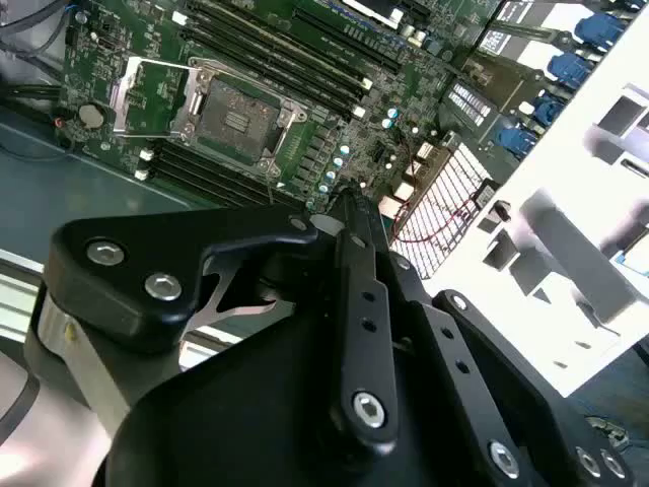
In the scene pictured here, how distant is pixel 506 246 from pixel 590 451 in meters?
0.328

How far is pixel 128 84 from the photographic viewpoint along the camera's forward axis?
0.277 m

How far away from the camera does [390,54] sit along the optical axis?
12.16 inches

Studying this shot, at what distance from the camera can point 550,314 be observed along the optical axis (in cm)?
46.7

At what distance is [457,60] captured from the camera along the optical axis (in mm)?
309

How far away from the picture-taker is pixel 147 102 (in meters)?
0.336

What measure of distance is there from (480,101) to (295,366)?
23.3 centimetres

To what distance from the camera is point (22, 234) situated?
254mm

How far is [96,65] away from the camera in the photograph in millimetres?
321

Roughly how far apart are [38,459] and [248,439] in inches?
17.33

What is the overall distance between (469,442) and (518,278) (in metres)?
0.393

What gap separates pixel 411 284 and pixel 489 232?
0.387 feet

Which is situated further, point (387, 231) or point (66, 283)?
point (387, 231)

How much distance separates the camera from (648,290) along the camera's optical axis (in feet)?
1.455

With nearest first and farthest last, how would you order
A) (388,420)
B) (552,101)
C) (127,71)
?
(388,420), (552,101), (127,71)

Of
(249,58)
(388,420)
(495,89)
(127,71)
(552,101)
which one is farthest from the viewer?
(249,58)

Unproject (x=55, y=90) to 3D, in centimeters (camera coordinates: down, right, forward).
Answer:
(-13.0, -23.3, 34.4)

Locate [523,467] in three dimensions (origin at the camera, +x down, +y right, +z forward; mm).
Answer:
(38, 34, 67)

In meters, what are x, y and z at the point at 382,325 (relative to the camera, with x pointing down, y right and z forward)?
(0.019, 0.013, 0.088)

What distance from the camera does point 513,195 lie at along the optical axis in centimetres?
20.5

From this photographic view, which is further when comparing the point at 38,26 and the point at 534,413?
the point at 38,26

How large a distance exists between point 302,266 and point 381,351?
40mm

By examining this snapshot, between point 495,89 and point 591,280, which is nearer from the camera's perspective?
point 495,89
